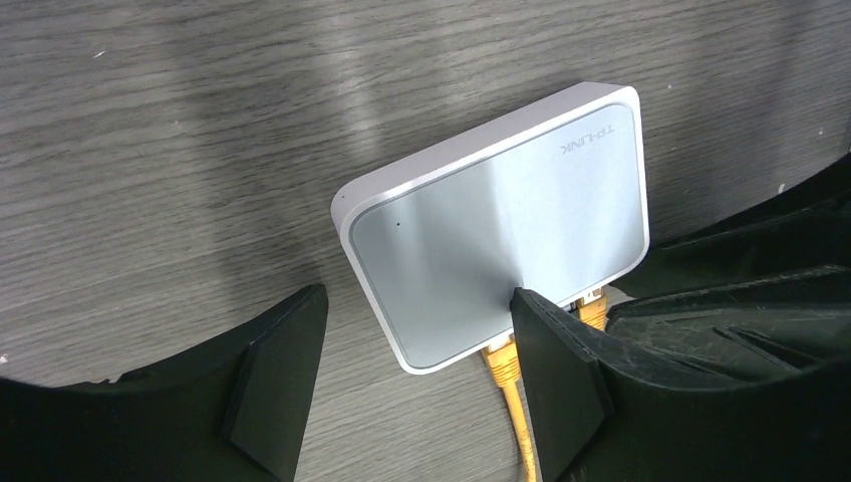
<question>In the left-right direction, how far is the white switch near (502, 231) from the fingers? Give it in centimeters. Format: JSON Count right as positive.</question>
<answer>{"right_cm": 2.8}</answer>
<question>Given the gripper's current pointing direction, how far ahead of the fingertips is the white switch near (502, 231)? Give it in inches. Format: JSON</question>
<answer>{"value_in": 0.4}</answer>
